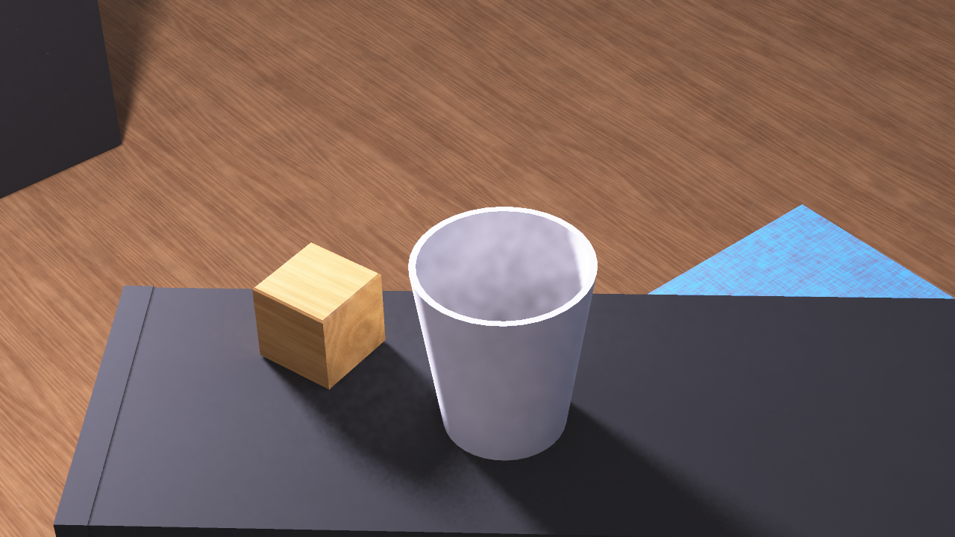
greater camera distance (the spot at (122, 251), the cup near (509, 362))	spot at (122, 251)
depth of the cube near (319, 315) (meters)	0.83
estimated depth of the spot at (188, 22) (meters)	3.30
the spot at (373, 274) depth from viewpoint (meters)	0.85
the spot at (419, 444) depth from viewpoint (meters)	0.83
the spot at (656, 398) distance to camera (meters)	0.85
